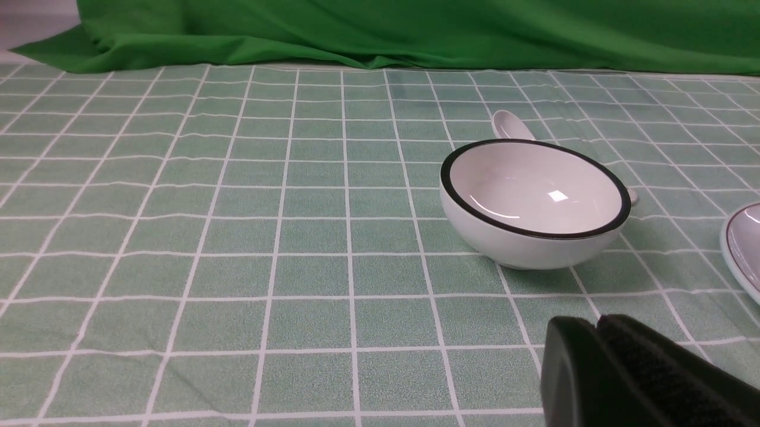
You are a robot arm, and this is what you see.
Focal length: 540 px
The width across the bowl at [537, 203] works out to 4 in.
